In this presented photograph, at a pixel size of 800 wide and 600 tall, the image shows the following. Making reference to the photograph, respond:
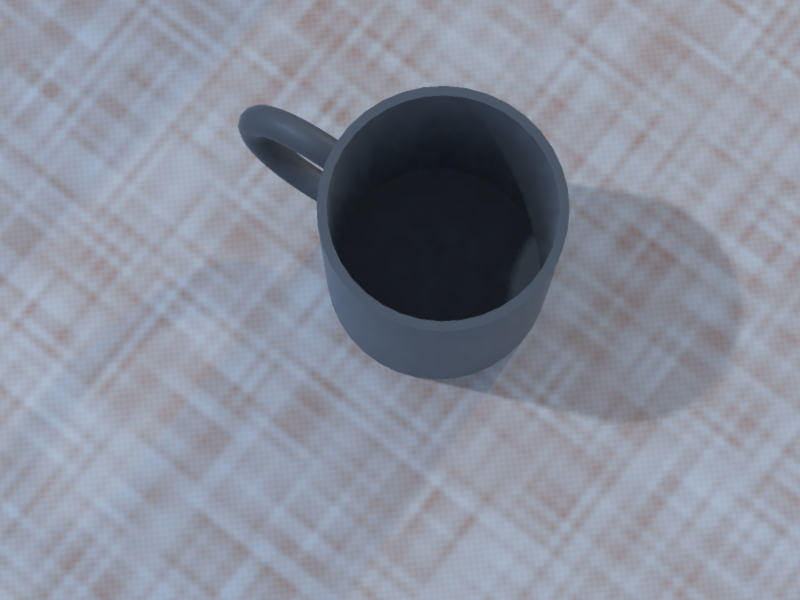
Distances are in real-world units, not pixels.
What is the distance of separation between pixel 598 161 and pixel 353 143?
11.5cm

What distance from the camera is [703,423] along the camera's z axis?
2.174 feet

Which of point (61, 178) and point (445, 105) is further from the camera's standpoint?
point (61, 178)

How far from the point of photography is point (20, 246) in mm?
675

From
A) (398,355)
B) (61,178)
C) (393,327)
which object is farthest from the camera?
(61,178)

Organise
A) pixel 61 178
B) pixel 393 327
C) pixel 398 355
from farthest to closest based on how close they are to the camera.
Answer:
pixel 61 178, pixel 398 355, pixel 393 327

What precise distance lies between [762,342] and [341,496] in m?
0.15

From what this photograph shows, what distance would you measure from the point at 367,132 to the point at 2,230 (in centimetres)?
14.7

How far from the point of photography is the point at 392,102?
23.44 inches

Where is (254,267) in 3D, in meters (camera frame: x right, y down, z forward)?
(-0.049, -0.011, 0.673)

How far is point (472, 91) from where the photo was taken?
596 millimetres

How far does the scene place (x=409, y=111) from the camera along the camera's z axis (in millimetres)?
607

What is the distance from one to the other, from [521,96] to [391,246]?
70mm

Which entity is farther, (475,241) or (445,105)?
(475,241)

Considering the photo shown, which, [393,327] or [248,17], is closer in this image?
[393,327]

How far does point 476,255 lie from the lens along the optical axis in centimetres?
67.0

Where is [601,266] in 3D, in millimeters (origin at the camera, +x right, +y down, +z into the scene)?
(68, -11, 674)

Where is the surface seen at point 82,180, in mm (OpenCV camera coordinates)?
(-108, -41, 680)

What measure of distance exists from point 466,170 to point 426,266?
0.116 feet

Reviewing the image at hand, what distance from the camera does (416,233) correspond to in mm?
672

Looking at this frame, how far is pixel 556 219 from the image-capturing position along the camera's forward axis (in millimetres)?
600

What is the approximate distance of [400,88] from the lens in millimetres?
686

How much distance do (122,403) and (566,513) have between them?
0.15 m
